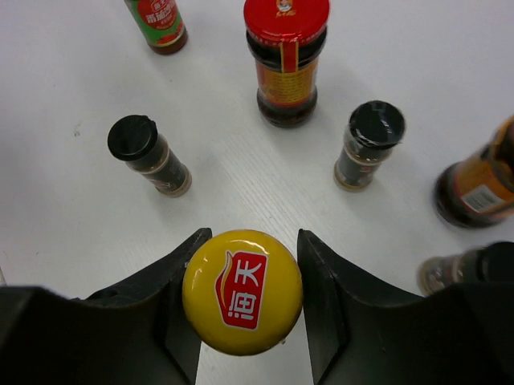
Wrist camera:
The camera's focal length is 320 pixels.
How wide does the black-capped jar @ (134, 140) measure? I'd estimate 36 mm.
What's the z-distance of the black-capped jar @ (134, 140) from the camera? About 247 mm from the camera.
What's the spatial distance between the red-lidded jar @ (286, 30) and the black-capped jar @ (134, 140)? Looks like 142 mm.
